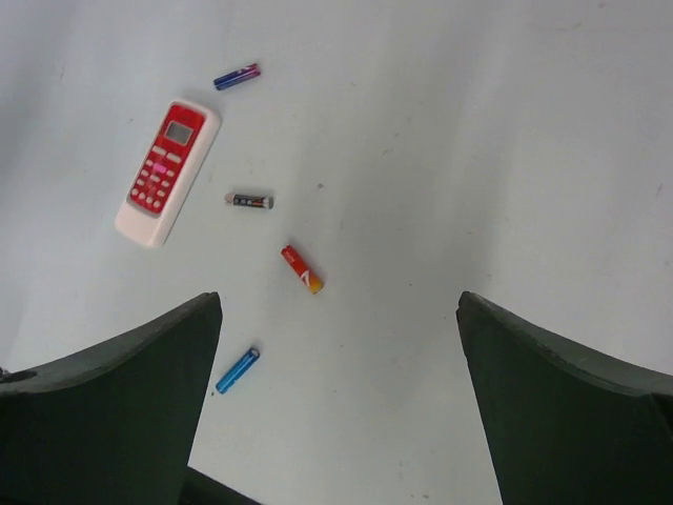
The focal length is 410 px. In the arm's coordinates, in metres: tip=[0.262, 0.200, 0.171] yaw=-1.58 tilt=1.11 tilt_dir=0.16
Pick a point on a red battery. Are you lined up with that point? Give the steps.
Red battery: at (311, 281)
Going straight down, the gripper lands at: (411, 318)
Offset right in the picture: about -0.072 m
Offset up in the picture: about 0.028 m
Picture right, in the arm's axes = (cos(yaw), sin(yaw)) = (cos(-1.58), sin(-1.58)) = (-0.009, -1.000)
Picture up, in the arm's axes = (-sin(yaw), cos(yaw)) = (1.000, -0.009)
Move = offset right * picture right + offset up * picture up = -0.072 * (-0.009, -1.000) + 0.028 * (1.000, -0.009) = (0.029, 0.072) m
New position = tip + move = (0.262, 0.200) + (0.029, 0.072) = (0.291, 0.272) m
Length of the move = sqrt(0.029^2 + 0.072^2) = 0.078 m
Lined up (within 0.02 m)? 0.078 >= 0.02, so no
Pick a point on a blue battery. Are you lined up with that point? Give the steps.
Blue battery: at (250, 357)
Going straight down, the gripper lands at: (411, 318)
Offset right in the picture: about -0.125 m
Offset up in the picture: about -0.027 m
Picture right, in the arm's axes = (cos(yaw), sin(yaw)) = (cos(-1.58), sin(-1.58)) = (-0.009, -1.000)
Picture up, in the arm's axes = (-sin(yaw), cos(yaw)) = (1.000, -0.009)
Move = offset right * picture right + offset up * picture up = -0.125 * (-0.009, -1.000) + (-0.027) * (1.000, -0.009) = (-0.026, 0.125) m
New position = tip + move = (0.262, 0.200) + (-0.026, 0.125) = (0.236, 0.325) m
Length of the move = sqrt((-0.026)^2 + 0.125^2) = 0.128 m
Lined up (within 0.02 m)? 0.128 >= 0.02, so no
